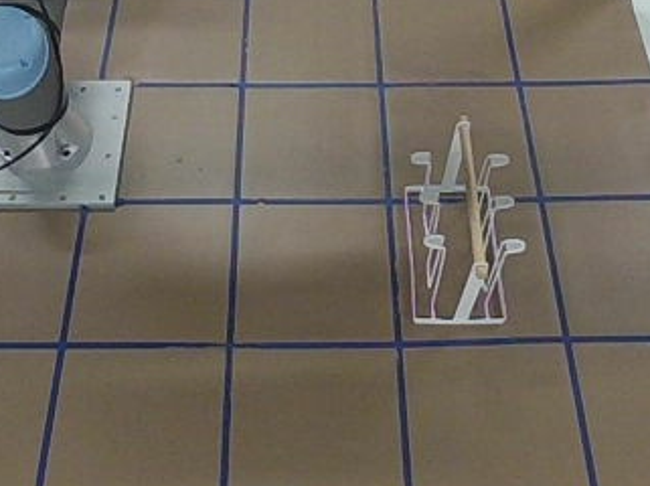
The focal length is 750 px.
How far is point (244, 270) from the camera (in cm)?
112.2
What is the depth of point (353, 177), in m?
1.209
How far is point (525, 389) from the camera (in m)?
1.030
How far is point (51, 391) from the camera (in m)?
1.033
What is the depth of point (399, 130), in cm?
125.4
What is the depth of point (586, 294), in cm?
109.5
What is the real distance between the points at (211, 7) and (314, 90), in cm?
27.8
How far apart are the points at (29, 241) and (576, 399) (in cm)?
83.4
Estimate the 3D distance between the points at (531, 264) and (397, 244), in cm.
20.2
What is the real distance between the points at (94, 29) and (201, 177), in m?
0.391
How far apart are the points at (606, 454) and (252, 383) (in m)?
0.480
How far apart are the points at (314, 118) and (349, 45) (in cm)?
17.8
